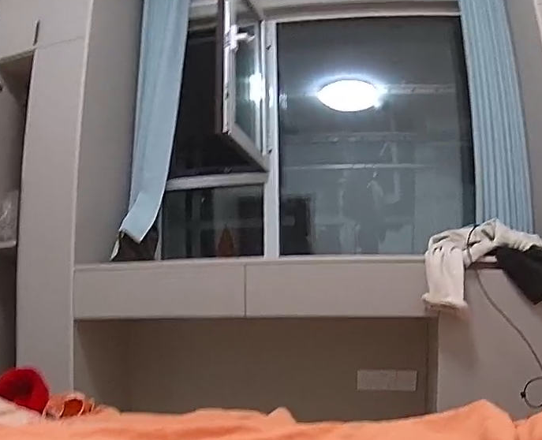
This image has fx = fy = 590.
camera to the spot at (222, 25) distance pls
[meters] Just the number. 2.31
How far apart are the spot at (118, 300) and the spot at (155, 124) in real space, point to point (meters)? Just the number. 0.89
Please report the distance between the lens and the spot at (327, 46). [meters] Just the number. 2.94
